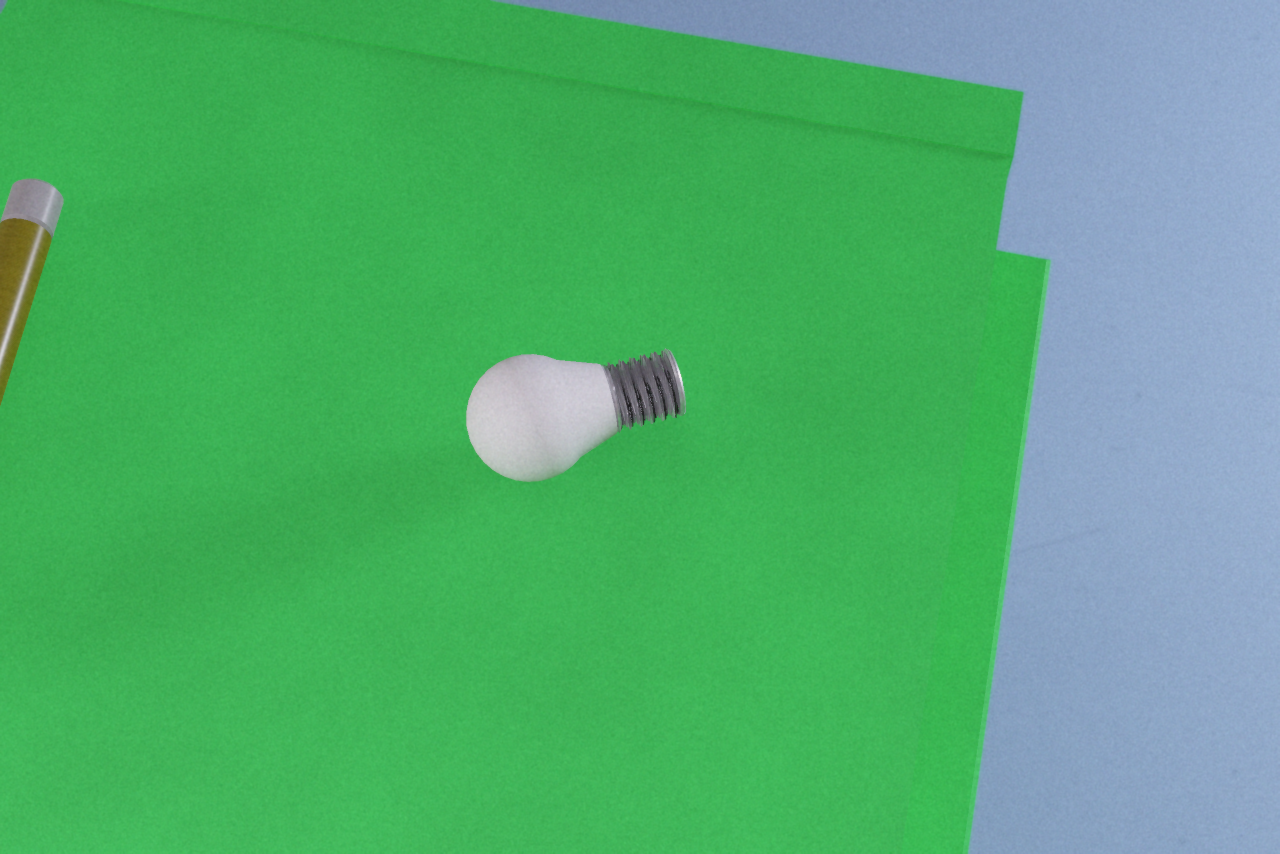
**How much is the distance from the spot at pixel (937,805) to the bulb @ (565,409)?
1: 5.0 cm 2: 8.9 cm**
2

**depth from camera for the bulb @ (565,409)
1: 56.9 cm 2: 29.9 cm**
2

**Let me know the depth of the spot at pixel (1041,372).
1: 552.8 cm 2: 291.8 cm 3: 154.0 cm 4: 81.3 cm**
4

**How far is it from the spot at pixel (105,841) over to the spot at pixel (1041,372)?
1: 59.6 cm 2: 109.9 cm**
1

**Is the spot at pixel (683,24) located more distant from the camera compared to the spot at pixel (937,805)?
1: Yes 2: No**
1

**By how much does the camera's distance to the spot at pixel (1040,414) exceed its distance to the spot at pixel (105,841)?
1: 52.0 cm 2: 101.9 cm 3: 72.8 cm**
1

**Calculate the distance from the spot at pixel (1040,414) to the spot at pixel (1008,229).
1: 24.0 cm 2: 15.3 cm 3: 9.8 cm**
3

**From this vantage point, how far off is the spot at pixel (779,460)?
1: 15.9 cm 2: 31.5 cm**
2

